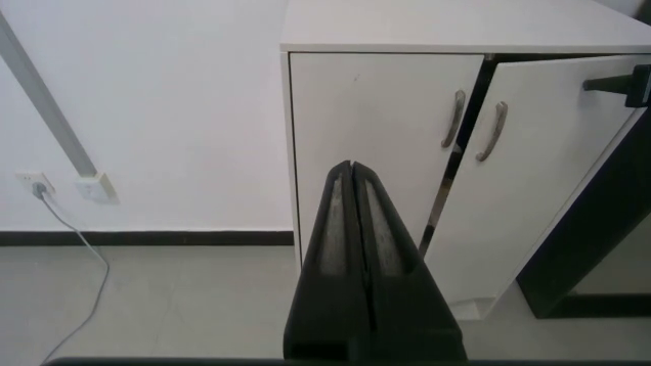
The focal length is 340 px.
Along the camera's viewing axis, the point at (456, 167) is 59.9 centimetres out.
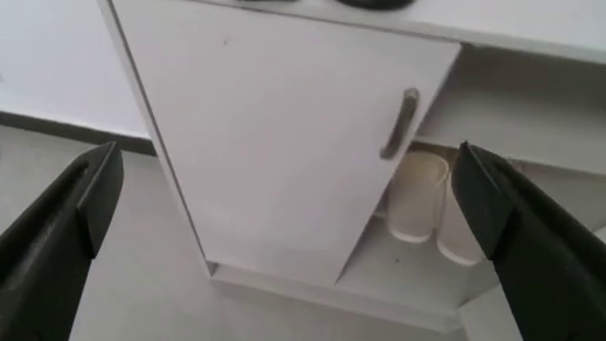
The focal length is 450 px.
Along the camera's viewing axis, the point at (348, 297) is 104.1 centimetres out.
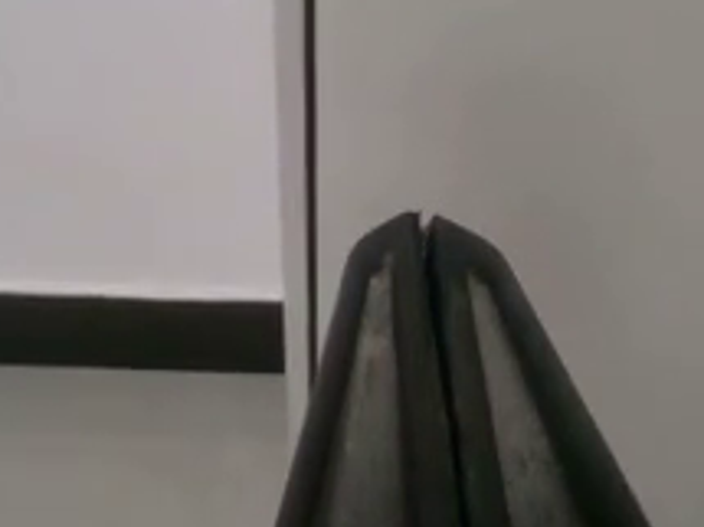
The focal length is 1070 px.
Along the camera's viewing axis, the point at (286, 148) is 39.3 centimetres out.
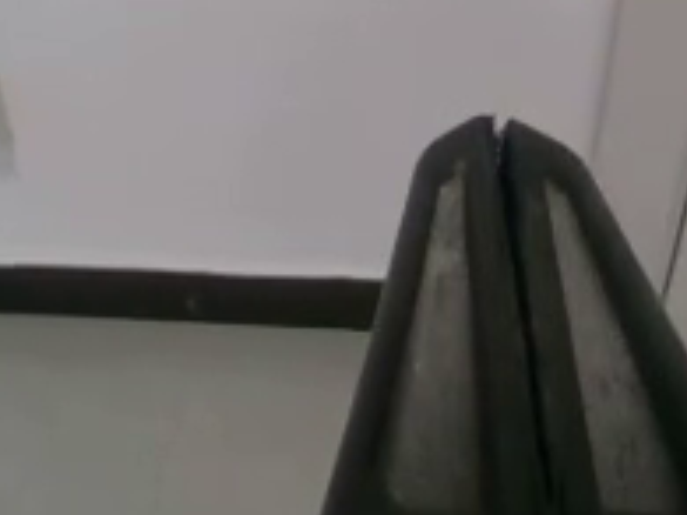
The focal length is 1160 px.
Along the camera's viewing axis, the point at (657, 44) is 81.6 centimetres out.
